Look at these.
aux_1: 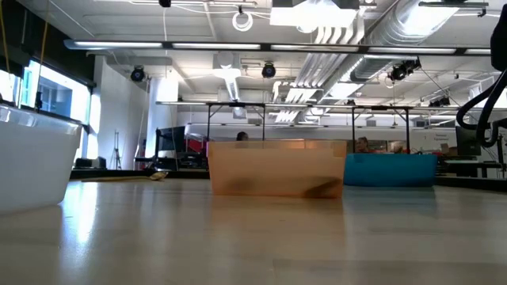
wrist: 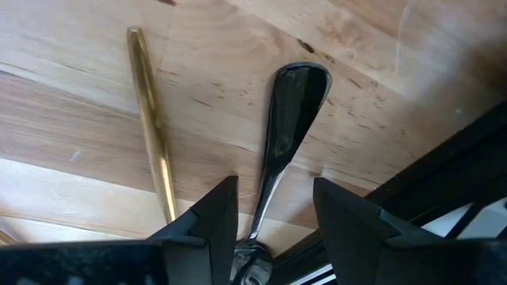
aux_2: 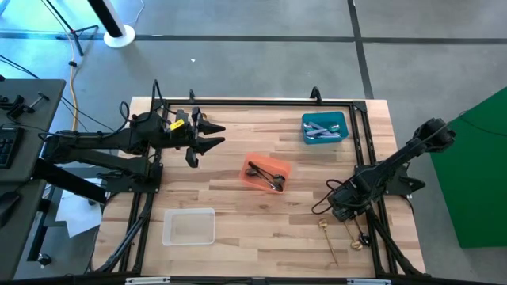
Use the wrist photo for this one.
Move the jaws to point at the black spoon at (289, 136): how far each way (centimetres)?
0.0cm right and 2.6cm up, then it's aligned.
